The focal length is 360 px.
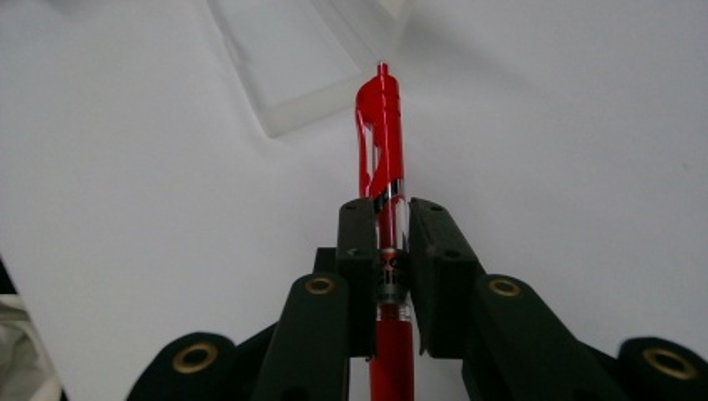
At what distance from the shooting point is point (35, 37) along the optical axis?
0.279 m

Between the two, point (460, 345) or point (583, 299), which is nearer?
point (460, 345)

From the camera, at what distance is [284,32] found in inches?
9.83

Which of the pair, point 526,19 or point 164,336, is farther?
point 526,19

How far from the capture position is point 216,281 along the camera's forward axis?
0.160 m

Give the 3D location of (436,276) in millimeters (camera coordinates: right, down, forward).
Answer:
(15, 14, 67)

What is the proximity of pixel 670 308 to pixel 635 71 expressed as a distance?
0.442ft

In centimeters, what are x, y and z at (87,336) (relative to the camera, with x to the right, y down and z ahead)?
(-11.2, 5.8, 15.2)

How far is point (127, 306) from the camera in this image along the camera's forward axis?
0.517ft

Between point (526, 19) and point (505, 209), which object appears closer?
point (505, 209)

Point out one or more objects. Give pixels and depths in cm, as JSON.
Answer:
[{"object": "slim red plastic pen", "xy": [381, 132], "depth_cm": 10.3}]

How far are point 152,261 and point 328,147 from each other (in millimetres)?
101

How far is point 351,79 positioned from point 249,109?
65 millimetres

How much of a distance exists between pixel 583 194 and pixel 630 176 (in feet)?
0.082

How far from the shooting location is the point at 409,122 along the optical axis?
0.196 m

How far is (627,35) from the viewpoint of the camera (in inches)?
8.47

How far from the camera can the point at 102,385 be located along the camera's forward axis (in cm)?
14.2

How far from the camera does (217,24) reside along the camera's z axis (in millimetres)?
264
